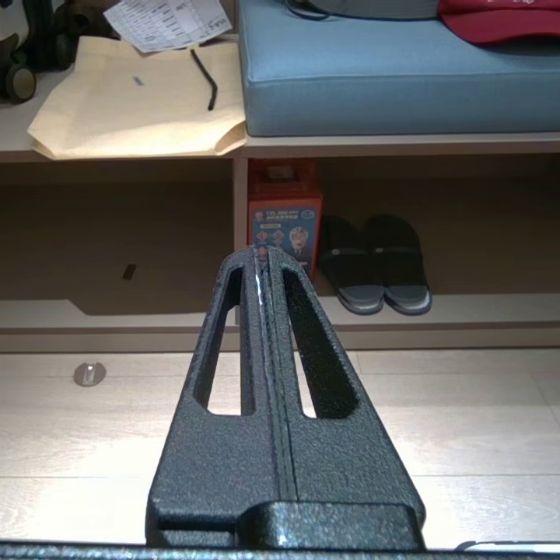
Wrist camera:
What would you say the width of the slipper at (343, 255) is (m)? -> 0.100 meters.
